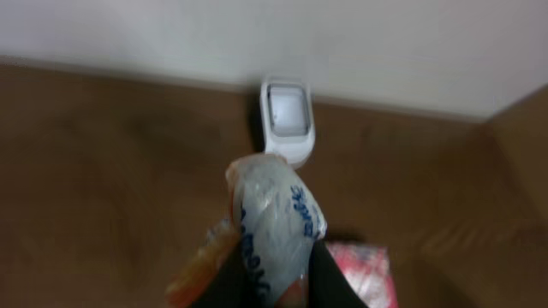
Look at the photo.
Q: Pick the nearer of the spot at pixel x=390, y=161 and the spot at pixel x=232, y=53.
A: spot at pixel x=232, y=53
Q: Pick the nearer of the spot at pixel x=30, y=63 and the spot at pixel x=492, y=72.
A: spot at pixel x=30, y=63
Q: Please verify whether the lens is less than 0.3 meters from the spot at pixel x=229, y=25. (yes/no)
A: No
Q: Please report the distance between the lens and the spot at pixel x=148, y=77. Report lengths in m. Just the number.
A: 0.448
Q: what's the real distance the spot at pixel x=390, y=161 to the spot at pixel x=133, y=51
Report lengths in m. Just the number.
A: 0.522
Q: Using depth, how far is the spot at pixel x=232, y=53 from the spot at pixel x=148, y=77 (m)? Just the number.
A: 0.142
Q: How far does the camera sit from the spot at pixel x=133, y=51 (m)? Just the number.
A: 0.403
